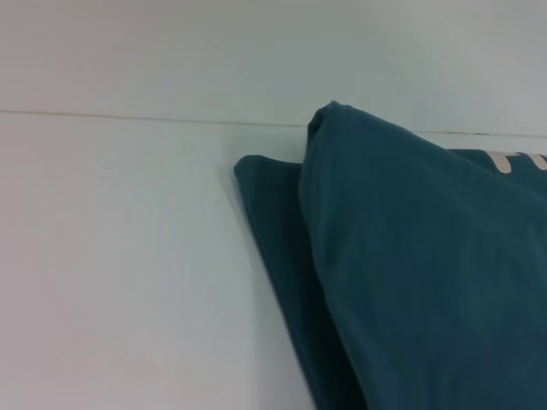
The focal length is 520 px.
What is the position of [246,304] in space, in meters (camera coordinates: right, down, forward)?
(-0.011, 0.048, 0.259)

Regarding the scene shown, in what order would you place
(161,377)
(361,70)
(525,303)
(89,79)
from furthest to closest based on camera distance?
(361,70) > (89,79) > (525,303) > (161,377)

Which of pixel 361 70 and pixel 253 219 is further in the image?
pixel 361 70

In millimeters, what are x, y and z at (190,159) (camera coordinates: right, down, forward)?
(-49, -31, 328)

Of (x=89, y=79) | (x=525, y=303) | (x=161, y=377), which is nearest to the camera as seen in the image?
(x=161, y=377)

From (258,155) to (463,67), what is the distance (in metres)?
0.308

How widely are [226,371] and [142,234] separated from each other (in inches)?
3.44

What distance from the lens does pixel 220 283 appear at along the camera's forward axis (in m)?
0.264

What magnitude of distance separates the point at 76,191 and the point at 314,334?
148 millimetres

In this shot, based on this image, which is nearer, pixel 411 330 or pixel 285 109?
pixel 411 330

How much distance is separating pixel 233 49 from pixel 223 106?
87mm

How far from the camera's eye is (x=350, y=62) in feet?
1.575

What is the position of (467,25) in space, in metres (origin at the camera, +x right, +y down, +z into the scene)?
(0.240, -0.222, 0.635)

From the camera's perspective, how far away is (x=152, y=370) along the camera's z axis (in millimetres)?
222

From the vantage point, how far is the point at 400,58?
515 mm

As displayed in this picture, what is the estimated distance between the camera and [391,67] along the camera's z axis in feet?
1.626

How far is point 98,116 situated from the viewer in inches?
13.23

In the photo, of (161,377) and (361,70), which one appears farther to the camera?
(361,70)

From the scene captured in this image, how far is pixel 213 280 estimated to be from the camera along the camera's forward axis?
0.866ft

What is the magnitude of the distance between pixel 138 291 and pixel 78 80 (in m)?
0.180

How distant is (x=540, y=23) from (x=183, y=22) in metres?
0.532

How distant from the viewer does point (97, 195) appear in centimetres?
28.7

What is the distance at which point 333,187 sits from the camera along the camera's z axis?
0.292 m
